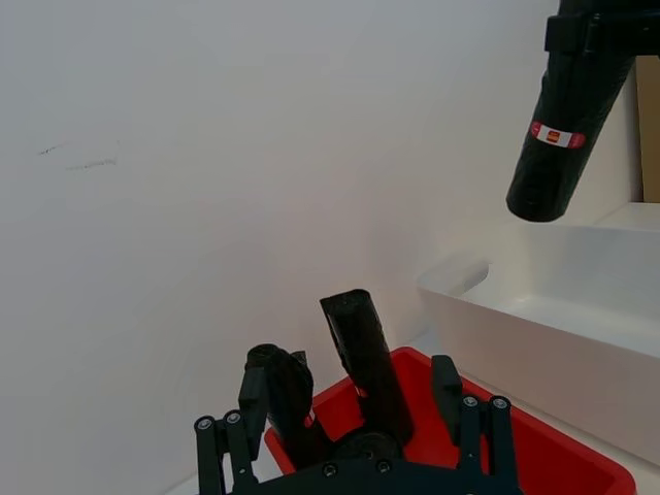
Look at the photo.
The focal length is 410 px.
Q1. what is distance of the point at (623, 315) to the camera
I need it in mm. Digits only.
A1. 479

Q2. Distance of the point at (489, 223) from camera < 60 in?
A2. Yes

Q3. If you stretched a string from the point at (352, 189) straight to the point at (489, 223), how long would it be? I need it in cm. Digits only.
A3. 24.6

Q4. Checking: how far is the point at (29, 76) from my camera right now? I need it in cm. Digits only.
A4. 34.9

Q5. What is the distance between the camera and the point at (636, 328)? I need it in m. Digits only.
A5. 0.464

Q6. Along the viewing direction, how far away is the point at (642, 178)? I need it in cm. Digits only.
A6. 78.6

